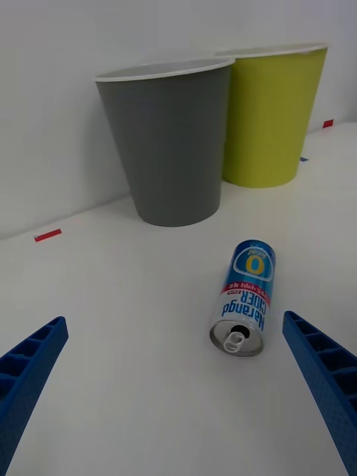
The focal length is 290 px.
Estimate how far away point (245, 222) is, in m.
0.485
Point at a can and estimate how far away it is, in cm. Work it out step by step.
Pixel: (246, 295)
Edges: (221, 291), (270, 304)
Size in pixels = sqrt((270 - 221)^2 + (304 - 291)^2) = 51 px
Actual size: about 5.0 cm
Distance from the camera = focal length * actual size / size in pixels = 290 * 5.0 / 51 = 28.4 cm
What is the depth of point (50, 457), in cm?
22.6
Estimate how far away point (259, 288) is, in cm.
29.3
